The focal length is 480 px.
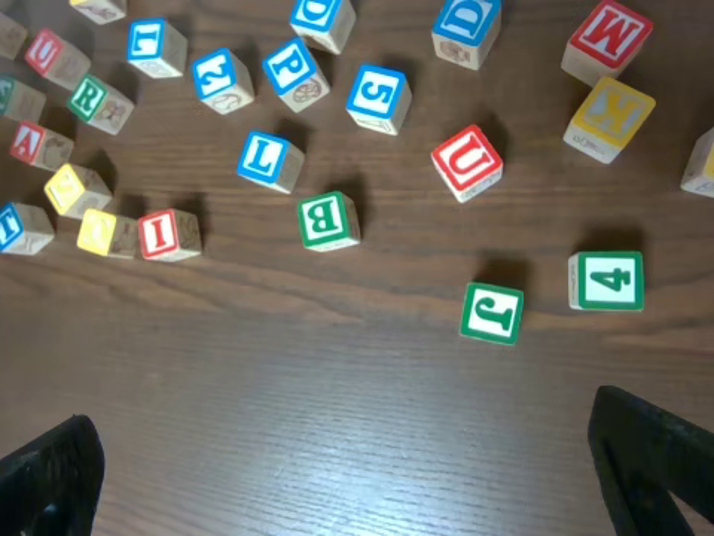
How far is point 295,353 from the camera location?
1.077 feet

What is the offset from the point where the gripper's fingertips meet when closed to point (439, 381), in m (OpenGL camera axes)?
(0.057, -0.036, -0.208)

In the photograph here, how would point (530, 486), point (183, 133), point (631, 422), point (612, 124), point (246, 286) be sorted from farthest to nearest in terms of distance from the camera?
1. point (183, 133)
2. point (246, 286)
3. point (530, 486)
4. point (612, 124)
5. point (631, 422)

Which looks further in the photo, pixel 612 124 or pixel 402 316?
pixel 402 316

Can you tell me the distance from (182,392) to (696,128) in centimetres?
36.7

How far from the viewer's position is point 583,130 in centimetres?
26.4

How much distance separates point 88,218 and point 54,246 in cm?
7.4

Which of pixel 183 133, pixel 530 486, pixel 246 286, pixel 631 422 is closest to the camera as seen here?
pixel 631 422

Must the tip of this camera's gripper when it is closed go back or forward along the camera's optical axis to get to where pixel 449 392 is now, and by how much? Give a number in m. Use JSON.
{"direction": "forward", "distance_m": 0.206}

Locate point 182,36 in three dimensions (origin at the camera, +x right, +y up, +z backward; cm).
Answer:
(-13.3, 17.6, -35.7)

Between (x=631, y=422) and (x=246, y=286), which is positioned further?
(x=246, y=286)

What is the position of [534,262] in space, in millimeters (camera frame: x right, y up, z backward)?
(105, 3, -293)

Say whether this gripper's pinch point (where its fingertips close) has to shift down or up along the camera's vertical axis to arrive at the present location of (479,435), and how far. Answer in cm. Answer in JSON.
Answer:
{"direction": "down", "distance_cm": 6.6}

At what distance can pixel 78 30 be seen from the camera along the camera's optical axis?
398 millimetres

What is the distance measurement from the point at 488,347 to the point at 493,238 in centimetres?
6.6

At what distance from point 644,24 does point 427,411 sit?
24.5cm

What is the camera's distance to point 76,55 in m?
0.377

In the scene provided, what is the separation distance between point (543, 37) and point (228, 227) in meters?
0.241

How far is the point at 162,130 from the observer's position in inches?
14.49

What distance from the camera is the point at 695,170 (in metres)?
0.261

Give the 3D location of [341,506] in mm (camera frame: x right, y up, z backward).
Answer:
(-11, -155, -313)

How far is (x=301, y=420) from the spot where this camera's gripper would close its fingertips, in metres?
0.241

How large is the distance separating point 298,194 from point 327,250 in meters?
0.046

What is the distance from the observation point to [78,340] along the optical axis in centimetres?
37.6

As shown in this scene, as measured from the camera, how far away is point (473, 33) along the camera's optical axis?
0.280 meters

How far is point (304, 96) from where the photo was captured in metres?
0.323

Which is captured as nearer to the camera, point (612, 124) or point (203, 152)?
point (612, 124)
